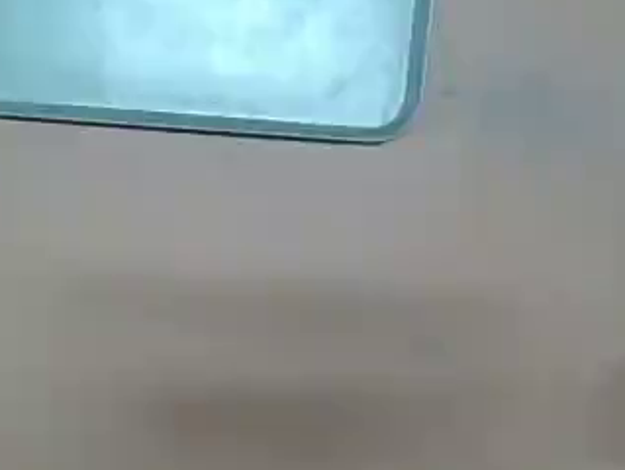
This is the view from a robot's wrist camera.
1. Distance of point [220, 28] from the lens?
(A) 6.3 centimeters (B) 12.9 centimeters (C) 26.5 centimeters (D) 54.1 centimeters
(D) 54.1 centimeters
2. Not the pixel distance, the real one: how far is point [430, 65] from point [220, 28]?
(A) 14.9 centimeters (B) 27.2 centimeters
(A) 14.9 centimeters
3. Camera distance of point [57, 445]?
(A) 56.5 centimeters (B) 163.6 centimeters (C) 114.8 centimeters (D) 80.5 centimeters
(A) 56.5 centimeters
4. What's the range from the camera to point [430, 65]?
(A) 118.2 centimeters (B) 55.4 centimeters
(B) 55.4 centimeters
5. the depth at point [620, 416]?
(A) 59.5 centimeters (B) 116.2 centimeters (C) 30.4 centimeters
(A) 59.5 centimeters
